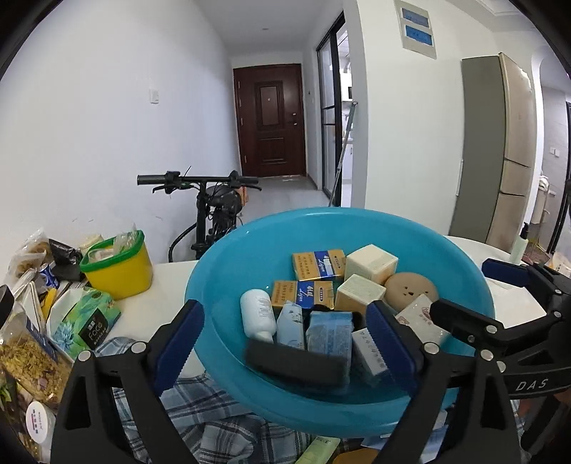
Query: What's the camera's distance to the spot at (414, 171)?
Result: 135.9cm.
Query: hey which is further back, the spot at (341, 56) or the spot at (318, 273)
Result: The spot at (341, 56).
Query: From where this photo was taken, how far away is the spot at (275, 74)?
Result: 304.2cm.
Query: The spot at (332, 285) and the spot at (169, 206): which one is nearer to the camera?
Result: The spot at (332, 285).
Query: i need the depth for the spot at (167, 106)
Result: 102.0cm.
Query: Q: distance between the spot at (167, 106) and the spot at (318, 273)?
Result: 136.0cm.
